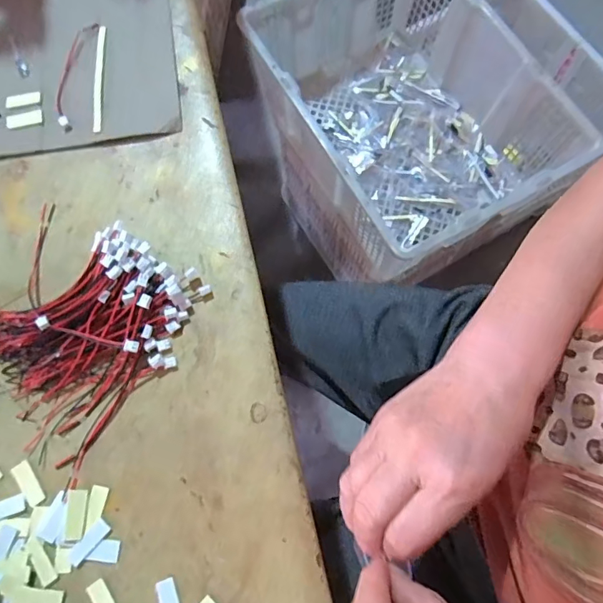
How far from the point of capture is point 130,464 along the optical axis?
0.287 meters

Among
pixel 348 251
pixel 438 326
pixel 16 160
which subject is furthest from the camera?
pixel 348 251

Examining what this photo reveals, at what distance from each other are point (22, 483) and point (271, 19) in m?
0.737

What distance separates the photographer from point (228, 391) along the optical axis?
29.8cm

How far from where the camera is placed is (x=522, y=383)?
25.3 cm

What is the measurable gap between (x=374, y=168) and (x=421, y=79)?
0.768ft

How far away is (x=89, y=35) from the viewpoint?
372mm

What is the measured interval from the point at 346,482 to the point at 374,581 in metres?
0.052

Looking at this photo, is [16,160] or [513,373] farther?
[16,160]

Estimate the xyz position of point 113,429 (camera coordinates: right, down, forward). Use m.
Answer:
(-0.122, 0.083, 0.294)

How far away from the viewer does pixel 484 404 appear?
246mm

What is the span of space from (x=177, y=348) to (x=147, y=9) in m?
0.291

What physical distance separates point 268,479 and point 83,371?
0.141 meters

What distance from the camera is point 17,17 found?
0.381 meters

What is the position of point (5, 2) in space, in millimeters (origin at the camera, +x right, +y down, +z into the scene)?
(-261, -263, 399)

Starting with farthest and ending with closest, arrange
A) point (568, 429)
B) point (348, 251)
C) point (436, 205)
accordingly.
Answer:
1. point (348, 251)
2. point (436, 205)
3. point (568, 429)

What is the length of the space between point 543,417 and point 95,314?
1.000 ft

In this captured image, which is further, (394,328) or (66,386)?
(394,328)

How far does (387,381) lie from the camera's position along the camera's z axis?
1.645 feet

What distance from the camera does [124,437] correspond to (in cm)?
29.2

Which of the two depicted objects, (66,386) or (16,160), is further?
(16,160)

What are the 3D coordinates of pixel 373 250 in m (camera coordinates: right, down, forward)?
(0.121, -0.087, 0.762)

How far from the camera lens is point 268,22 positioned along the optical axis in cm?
73.3
